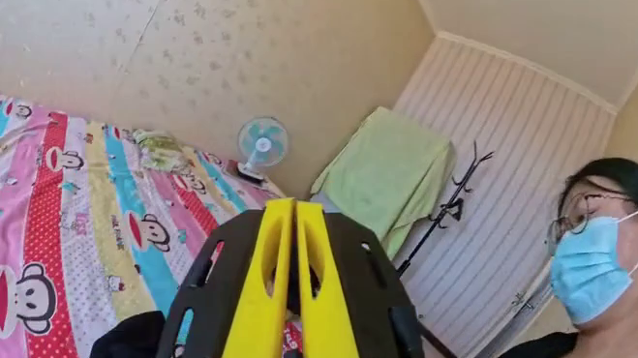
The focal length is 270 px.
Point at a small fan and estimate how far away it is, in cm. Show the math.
Location: (263, 141)
Edges: (238, 149), (287, 149)
Size in pixels = 287 - 238 = 49 px
Physical size ≈ 32.6 cm
Distance = focal length × physical size / size in pixels = 270 × 32.6 / 49 = 179.6 cm
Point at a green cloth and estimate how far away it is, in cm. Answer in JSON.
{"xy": [392, 170], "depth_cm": 231.6}
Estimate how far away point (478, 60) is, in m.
2.17
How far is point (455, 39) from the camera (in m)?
2.29
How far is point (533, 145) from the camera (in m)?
1.86
